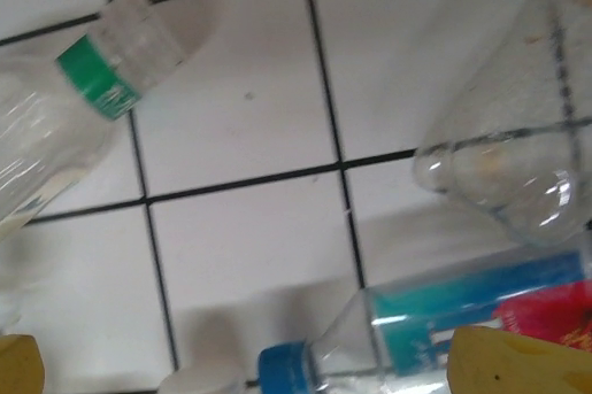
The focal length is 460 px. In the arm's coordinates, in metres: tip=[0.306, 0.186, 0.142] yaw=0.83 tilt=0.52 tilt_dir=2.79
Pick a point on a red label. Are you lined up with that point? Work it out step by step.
Red label: pixel (561, 315)
Where the gripper would land: (297, 262)
Offset right in the picture ≈ 0.091 m
Offset up in the picture ≈ -0.009 m
Picture right, in the arm's axes = (cos(yaw), sin(yaw)) = (cos(0.83), sin(0.83)) = (0.675, 0.738)
Picture up, in the arm's axes = (-sin(yaw), cos(yaw)) = (-0.738, 0.675)
Move = offset right × picture right + offset up × picture up = 0.091 × (0.675, 0.738) + (-0.009) × (-0.738, 0.675) = (0.068, 0.061) m
Target = tip + move = (0.306, 0.186) + (0.068, 0.061) = (0.374, 0.247) m
Distance to move = √(0.068² + 0.061²) = 0.091 m
Lined up (within 0.02 m)? 0.091 ≥ 0.02, so no
